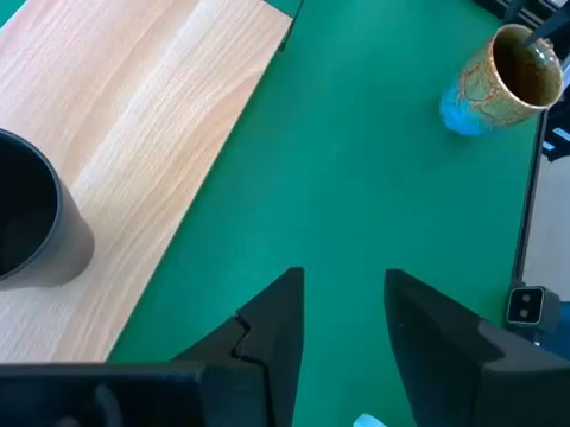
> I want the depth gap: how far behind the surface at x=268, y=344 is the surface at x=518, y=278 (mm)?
Approximately 409 mm
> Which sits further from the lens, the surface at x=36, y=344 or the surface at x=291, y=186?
The surface at x=291, y=186
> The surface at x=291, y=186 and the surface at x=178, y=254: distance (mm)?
Approximately 134 mm
